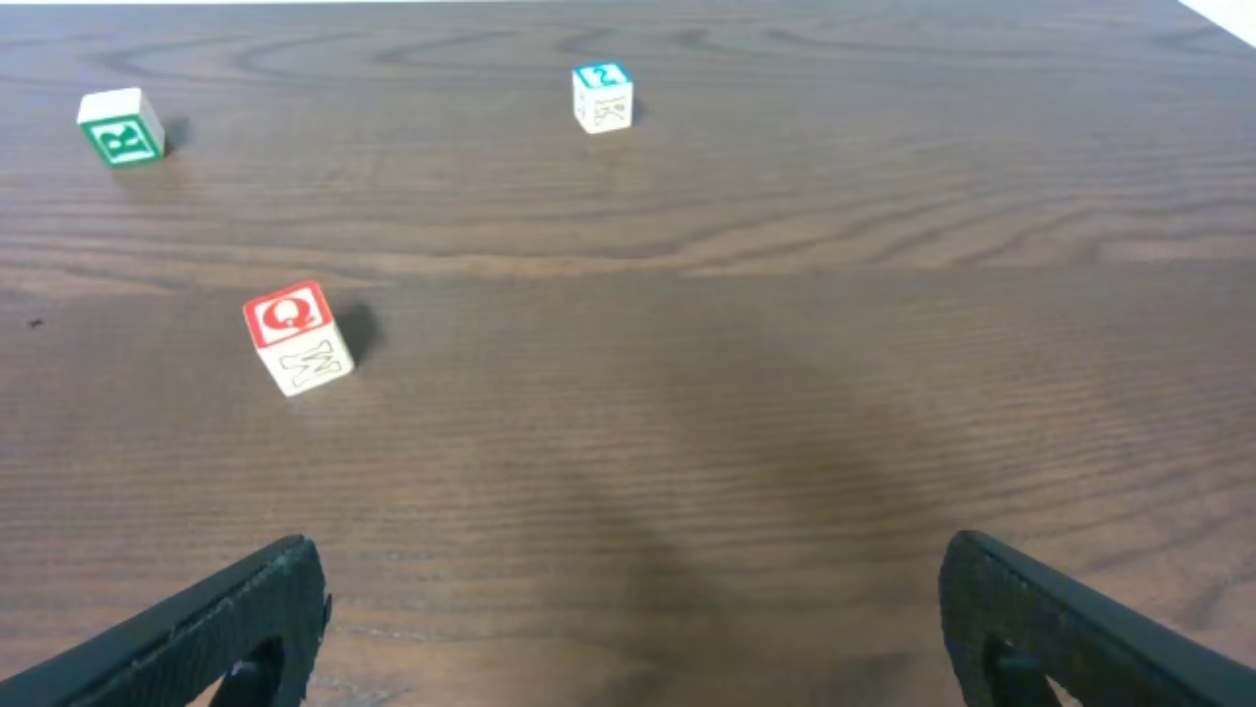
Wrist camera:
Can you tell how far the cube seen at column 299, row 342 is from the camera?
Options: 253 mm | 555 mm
253 mm
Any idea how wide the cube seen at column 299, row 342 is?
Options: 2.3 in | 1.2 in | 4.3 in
1.2 in
